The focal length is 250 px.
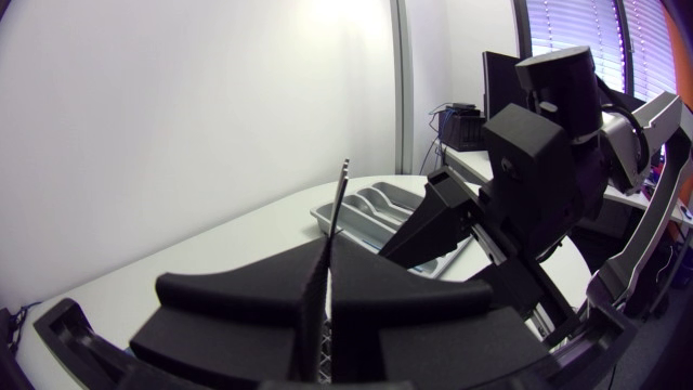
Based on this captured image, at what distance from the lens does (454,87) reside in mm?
1857

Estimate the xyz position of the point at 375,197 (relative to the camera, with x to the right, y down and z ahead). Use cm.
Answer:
(11.8, 6.4, 73.6)

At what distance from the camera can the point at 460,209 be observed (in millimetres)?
143

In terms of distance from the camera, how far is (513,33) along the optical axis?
4.353 feet

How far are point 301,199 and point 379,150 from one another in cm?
57.6

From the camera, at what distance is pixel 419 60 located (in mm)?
1399

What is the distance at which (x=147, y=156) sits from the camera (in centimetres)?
51.2

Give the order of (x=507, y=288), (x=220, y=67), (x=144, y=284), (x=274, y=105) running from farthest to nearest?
(x=274, y=105) > (x=220, y=67) > (x=144, y=284) > (x=507, y=288)

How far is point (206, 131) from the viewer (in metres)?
0.63

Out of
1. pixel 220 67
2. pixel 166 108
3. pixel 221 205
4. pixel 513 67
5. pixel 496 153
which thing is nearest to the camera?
pixel 496 153

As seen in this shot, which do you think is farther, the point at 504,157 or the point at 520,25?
the point at 520,25

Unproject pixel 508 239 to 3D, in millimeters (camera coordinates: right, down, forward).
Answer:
(93, 34, 106)

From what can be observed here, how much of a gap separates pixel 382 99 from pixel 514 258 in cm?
117.5

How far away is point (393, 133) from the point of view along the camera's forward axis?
131.2cm

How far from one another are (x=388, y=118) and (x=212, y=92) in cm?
89.4

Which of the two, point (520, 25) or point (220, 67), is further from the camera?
point (520, 25)

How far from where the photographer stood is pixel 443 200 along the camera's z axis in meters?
0.15

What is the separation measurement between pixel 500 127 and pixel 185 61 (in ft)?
2.35

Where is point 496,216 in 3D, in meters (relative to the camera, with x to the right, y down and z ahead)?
(0.089, 0.022, 0.115)

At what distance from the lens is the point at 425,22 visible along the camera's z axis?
54.02 inches

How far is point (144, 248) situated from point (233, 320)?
0.76 metres

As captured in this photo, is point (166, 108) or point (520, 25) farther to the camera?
point (520, 25)

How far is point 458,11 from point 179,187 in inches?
90.59
